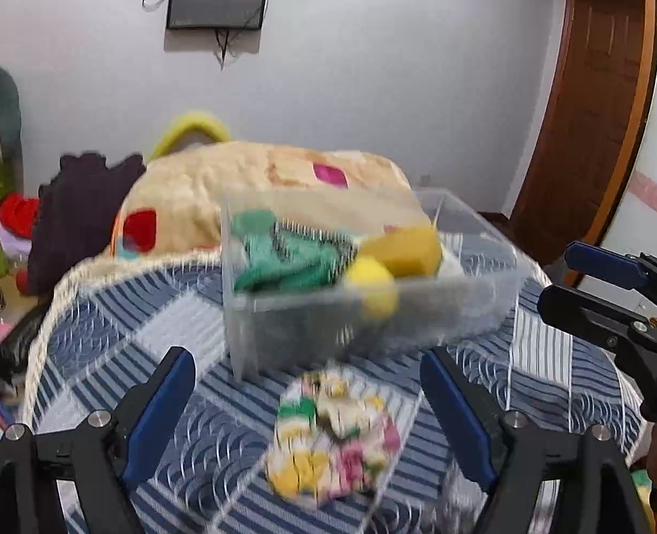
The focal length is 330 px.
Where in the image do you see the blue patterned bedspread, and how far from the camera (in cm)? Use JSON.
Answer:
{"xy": [211, 432], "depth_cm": 18.6}

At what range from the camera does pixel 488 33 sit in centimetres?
141.5

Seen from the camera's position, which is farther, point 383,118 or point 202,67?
point 383,118

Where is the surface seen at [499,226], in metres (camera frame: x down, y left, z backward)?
(-0.303, -1.309, -2.278)

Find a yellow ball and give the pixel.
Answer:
(375, 282)

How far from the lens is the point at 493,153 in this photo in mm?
1965

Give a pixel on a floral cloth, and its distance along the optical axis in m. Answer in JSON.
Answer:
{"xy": [335, 445], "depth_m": 0.178}

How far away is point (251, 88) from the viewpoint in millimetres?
1303

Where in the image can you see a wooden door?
(593,93)

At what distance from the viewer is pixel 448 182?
2002 millimetres

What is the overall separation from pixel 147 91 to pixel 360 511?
1.56 meters

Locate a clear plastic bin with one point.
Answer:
(469, 303)

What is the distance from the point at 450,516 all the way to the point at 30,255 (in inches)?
30.98

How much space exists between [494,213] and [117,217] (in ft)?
8.10

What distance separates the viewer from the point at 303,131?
151.7cm

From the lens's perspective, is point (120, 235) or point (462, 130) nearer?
point (120, 235)

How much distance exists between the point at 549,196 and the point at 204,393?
2388mm

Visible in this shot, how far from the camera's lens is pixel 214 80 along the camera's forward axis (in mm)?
1223

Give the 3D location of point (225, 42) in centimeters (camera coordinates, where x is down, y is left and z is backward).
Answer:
(-96.1, 42.7, -113.1)

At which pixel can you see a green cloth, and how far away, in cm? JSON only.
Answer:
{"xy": [292, 259], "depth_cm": 19.5}

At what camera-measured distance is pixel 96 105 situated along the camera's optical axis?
3.511 feet

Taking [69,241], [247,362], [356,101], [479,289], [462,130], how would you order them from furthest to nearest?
[462,130] > [356,101] > [69,241] > [479,289] > [247,362]

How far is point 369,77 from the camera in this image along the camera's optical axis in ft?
4.71
